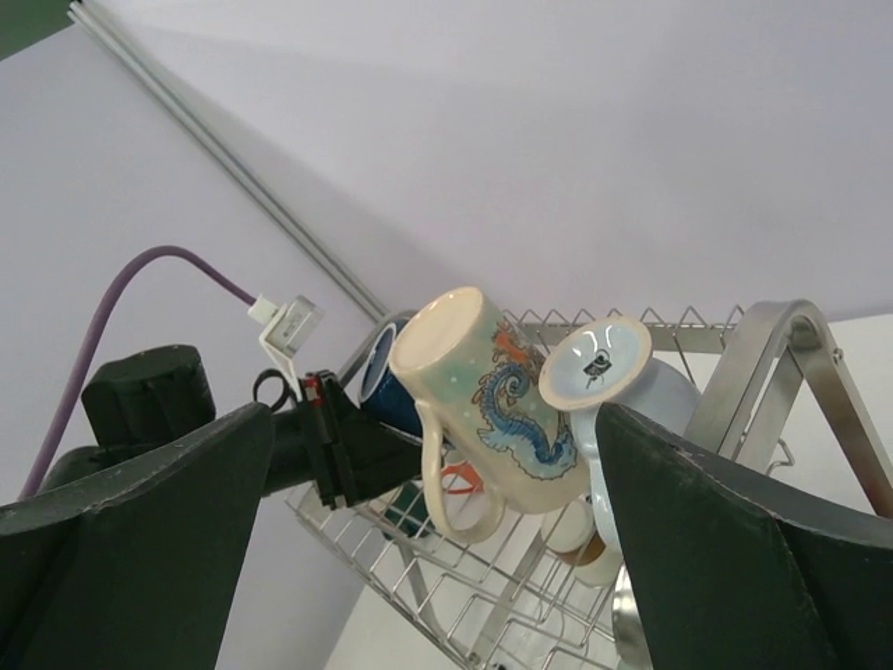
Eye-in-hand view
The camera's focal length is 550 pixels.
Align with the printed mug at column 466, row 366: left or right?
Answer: right
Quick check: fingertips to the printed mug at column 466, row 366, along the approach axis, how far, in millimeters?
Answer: 106
